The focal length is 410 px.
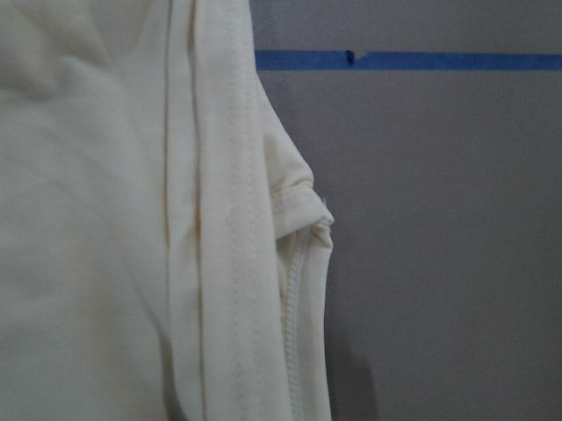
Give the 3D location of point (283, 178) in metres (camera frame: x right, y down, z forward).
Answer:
(0.001, -0.012, 0.159)

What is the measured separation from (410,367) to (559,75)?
192 mm

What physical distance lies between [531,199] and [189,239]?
18.1 cm

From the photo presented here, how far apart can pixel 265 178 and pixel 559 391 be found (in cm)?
18.2

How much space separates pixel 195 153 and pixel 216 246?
38mm

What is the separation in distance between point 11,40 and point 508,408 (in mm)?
266

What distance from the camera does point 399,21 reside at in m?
0.21

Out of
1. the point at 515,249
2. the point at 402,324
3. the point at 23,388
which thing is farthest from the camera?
the point at 515,249

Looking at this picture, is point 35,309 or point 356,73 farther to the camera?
point 356,73

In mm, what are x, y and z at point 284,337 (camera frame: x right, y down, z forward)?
(1, 49, 154)

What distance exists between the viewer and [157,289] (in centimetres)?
14.9

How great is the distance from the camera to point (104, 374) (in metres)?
0.14

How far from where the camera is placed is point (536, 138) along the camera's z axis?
0.22m

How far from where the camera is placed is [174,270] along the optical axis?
0.494 feet

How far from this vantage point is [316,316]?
0.16 m

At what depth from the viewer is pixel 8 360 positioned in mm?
135

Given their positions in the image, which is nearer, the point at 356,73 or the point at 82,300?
the point at 82,300

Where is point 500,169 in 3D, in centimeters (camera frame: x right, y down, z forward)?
(11.5, -2.1, 21.3)

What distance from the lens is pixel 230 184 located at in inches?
6.03

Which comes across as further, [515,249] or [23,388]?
[515,249]

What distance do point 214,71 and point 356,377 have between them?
13.9 cm

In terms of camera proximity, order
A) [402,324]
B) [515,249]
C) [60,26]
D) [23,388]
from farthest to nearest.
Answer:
1. [515,249]
2. [402,324]
3. [60,26]
4. [23,388]

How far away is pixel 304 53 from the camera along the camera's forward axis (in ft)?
0.63
